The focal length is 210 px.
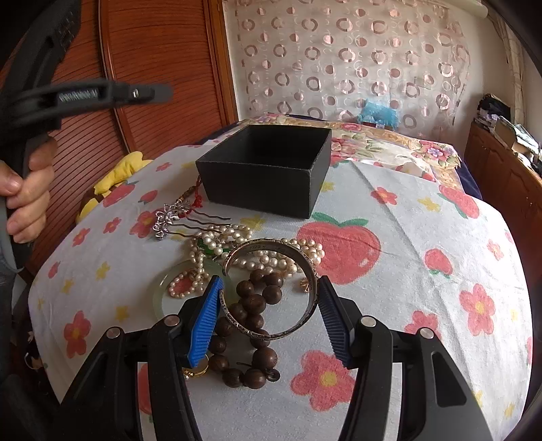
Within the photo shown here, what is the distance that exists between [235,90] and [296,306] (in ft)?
7.927

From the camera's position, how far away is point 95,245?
216mm

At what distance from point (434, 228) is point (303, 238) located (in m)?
0.151

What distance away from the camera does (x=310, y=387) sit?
0.100 metres

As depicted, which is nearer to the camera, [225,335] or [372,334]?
[372,334]

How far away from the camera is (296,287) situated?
0.155 m

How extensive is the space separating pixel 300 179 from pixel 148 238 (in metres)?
0.179

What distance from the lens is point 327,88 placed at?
1.575 m

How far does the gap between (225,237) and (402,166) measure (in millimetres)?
797

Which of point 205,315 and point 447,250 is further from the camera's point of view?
point 447,250

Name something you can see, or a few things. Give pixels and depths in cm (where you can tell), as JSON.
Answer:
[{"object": "pale jade bangle", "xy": [161, 292]}, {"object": "silver flower hairpin", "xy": [169, 217], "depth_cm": 23.5}, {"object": "silver bangle", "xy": [268, 245]}, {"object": "brown wooden bead bracelet", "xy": [252, 305]}, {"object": "flowered cloth", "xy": [423, 305], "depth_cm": 12.4}, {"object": "open black box", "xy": [257, 187], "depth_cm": 20.0}]

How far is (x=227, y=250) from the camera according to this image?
0.187 meters

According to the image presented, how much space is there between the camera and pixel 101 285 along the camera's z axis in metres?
0.167

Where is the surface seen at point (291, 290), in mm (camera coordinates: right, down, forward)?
(16, 47, 154)

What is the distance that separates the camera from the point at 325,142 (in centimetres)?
20.7

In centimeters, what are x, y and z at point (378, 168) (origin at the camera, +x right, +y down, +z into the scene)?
(16.0, -9.0, 27.0)

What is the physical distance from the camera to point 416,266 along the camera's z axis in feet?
0.495

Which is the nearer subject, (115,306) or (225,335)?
(225,335)
